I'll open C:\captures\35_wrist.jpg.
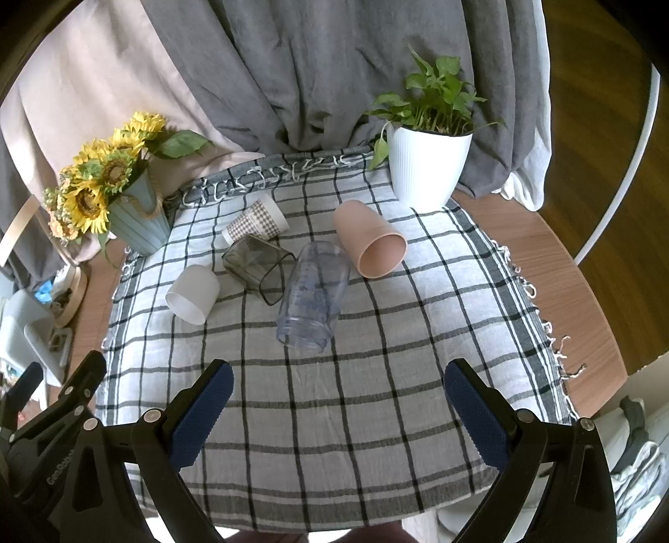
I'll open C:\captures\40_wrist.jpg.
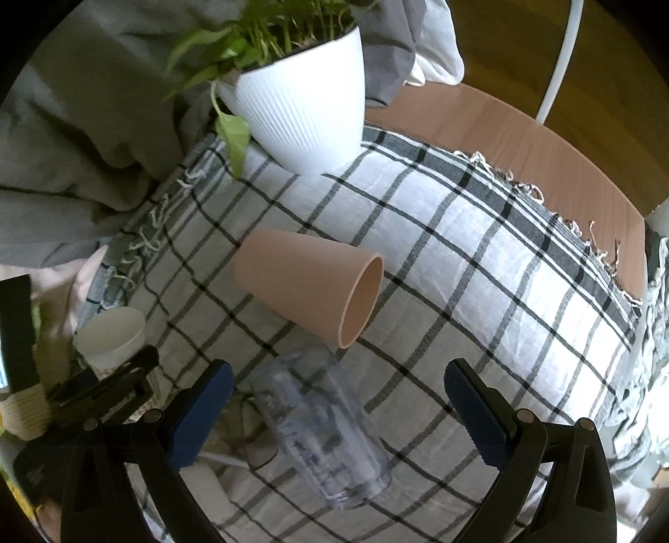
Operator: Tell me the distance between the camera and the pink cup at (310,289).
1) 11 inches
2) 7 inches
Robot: 2) 7 inches
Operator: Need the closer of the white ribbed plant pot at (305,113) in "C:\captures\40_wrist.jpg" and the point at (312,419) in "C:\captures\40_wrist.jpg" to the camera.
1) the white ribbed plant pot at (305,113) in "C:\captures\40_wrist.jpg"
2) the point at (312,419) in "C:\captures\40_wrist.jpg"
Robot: 2) the point at (312,419) in "C:\captures\40_wrist.jpg"
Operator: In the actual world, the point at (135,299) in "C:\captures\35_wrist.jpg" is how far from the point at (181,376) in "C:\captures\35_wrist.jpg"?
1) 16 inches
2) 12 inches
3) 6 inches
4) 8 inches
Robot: 4) 8 inches
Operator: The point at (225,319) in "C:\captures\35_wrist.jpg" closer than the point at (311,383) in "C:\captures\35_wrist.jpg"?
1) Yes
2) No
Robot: 2) No
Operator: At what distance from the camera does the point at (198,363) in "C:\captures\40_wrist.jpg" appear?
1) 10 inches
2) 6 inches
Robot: 1) 10 inches
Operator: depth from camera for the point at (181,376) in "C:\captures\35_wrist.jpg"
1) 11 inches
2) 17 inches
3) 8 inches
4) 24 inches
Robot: 1) 11 inches
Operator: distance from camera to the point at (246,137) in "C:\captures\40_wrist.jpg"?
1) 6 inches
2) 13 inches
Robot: 1) 6 inches
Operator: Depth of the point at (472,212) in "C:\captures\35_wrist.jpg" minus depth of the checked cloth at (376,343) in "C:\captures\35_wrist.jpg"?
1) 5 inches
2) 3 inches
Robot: 1) 5 inches
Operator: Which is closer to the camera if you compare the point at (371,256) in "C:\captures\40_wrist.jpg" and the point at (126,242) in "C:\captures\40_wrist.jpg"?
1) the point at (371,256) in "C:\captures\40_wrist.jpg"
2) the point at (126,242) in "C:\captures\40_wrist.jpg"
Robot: 1) the point at (371,256) in "C:\captures\40_wrist.jpg"
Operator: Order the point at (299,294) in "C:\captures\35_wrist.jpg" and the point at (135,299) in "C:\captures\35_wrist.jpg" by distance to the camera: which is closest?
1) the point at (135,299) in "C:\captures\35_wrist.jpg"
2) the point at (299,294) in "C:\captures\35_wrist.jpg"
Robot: 2) the point at (299,294) in "C:\captures\35_wrist.jpg"
